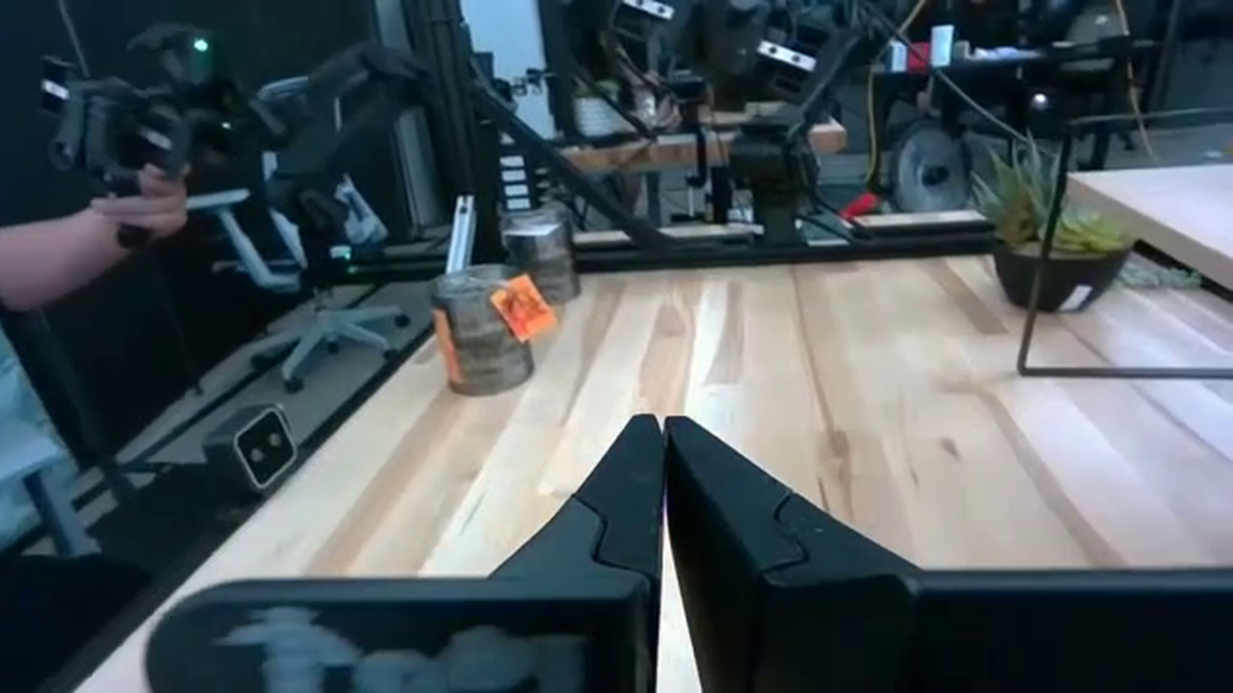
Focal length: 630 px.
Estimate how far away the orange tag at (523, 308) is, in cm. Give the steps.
Actual size ≈ 4.8 cm
Opposite edges: (507, 285), (540, 332)
Size in the image = √((540 − 507)² + (332 − 285)²) = 57 px
Distance from the camera = focal length × actual size ÷ size in the image = 630 × 4.8 ÷ 57 = 53.1 cm
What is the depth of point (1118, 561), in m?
0.302
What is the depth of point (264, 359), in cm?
288.0
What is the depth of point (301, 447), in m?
0.476
